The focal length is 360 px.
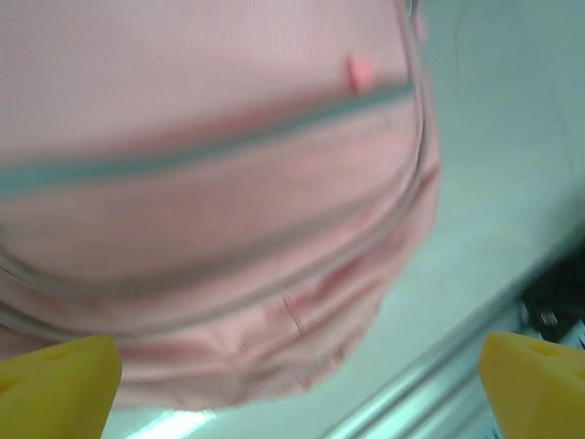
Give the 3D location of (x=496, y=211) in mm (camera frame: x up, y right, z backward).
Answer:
(8, 215, -377)

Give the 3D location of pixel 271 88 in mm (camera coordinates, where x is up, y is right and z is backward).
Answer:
(63, -10, -172)

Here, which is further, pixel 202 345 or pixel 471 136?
pixel 471 136

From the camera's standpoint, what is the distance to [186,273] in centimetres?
16.3

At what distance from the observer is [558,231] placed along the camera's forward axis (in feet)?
1.345

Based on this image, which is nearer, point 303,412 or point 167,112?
point 167,112

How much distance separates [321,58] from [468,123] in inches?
10.18

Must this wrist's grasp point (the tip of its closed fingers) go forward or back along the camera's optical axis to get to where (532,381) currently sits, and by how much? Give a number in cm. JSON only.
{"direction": "back", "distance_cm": 1.9}

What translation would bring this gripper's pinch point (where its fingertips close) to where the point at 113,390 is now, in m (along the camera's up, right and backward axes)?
(-0.010, -0.049, 0.000)

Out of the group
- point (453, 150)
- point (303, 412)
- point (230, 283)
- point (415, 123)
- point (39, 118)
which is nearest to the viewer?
point (39, 118)

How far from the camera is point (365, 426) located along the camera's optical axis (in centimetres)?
28.8

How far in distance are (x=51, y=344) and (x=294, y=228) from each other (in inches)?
4.84

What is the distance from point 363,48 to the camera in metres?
0.193

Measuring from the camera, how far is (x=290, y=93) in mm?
176

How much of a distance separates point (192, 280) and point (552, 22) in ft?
1.792

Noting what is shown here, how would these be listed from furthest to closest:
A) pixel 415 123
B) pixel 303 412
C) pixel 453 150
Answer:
pixel 453 150 → pixel 303 412 → pixel 415 123

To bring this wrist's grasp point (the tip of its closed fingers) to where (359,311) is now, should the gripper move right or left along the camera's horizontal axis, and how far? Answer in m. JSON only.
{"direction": "right", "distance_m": 0.039}

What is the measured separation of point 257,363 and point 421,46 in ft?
1.119

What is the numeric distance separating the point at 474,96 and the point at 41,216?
405 millimetres

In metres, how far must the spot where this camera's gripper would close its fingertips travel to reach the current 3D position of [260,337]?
0.103

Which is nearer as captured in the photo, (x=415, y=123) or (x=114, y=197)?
(x=114, y=197)

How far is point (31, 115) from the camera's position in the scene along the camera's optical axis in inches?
5.30

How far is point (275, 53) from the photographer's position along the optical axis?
0.564 feet

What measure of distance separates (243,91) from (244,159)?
1.25 inches

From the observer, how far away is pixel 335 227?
7.66 inches

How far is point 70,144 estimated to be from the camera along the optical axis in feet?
0.459

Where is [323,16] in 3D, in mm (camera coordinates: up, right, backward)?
(103, 15, -182)
